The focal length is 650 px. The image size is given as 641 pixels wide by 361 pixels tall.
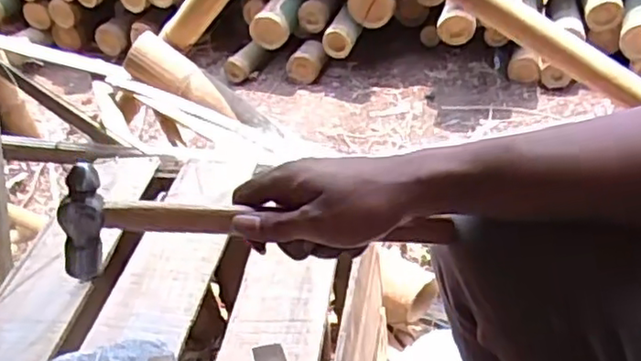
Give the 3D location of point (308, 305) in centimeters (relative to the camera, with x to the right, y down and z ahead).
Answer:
(-1.1, 11.5, 59.8)

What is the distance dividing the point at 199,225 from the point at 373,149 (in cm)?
101.1

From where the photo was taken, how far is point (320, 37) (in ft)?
5.29

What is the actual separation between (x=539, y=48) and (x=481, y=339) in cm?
54.1

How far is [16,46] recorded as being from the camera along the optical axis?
1.06 m

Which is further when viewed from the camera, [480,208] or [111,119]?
[111,119]

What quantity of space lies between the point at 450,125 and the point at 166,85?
66.3 centimetres

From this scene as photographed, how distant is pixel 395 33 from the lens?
1.64 metres

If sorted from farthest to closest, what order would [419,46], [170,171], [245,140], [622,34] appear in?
[419,46] → [622,34] → [245,140] → [170,171]

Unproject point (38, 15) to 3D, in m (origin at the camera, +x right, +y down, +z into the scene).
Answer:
(-0.744, -0.437, 1.710)

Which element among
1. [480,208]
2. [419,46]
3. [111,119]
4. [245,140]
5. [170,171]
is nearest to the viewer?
[480,208]

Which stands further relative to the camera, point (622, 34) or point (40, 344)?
point (622, 34)

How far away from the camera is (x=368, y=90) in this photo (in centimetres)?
157.2

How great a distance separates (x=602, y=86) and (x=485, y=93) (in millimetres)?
600

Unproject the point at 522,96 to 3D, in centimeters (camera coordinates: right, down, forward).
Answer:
(46.4, -19.3, 148.7)

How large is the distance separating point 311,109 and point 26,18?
2.767ft

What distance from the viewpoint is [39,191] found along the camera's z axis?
129.0 cm

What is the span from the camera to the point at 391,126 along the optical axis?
1.47 metres

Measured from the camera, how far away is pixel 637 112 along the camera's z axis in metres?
0.42

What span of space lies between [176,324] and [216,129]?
438 millimetres

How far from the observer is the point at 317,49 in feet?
5.26

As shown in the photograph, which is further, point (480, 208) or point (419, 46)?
point (419, 46)

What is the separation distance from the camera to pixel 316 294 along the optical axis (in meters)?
0.60
